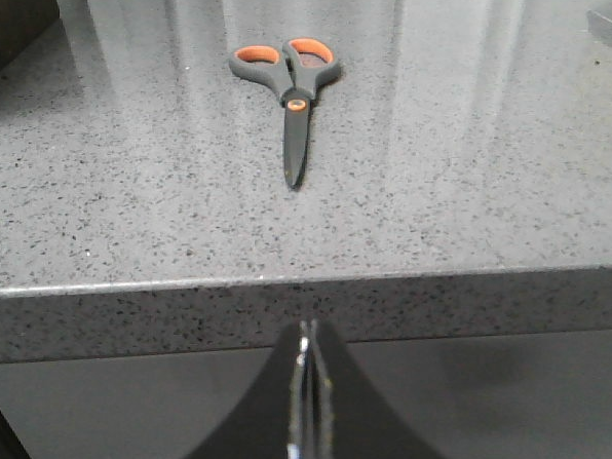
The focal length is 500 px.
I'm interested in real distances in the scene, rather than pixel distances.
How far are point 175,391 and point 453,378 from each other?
0.127 meters

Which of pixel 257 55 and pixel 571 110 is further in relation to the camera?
pixel 257 55

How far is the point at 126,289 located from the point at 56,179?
9.5cm

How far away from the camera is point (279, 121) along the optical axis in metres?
0.305

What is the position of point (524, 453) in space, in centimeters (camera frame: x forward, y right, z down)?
(26.9, 11.5, 11.8)

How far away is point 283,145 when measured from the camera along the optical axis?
0.273 metres

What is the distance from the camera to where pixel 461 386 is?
9.33 inches

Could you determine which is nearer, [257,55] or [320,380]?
[320,380]

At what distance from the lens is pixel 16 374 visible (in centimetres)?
22.0

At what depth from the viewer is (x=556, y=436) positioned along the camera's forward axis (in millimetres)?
262

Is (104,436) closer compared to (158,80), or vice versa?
(104,436)

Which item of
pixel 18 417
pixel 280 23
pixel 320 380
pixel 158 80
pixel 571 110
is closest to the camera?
pixel 320 380

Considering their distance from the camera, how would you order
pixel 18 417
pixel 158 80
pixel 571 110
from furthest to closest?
pixel 158 80 → pixel 571 110 → pixel 18 417

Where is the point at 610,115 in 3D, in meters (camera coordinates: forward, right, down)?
(0.306, 0.185, -0.069)

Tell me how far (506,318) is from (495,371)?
31 millimetres

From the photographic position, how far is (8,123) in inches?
11.99

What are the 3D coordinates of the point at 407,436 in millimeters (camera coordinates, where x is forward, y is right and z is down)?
(71, 14, 29)

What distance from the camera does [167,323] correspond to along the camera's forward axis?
0.676 feet

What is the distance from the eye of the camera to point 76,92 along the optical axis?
0.340 m

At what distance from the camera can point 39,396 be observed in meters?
0.231

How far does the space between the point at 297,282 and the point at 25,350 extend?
11.7cm

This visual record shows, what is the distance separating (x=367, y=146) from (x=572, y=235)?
0.113m

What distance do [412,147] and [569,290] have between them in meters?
0.111
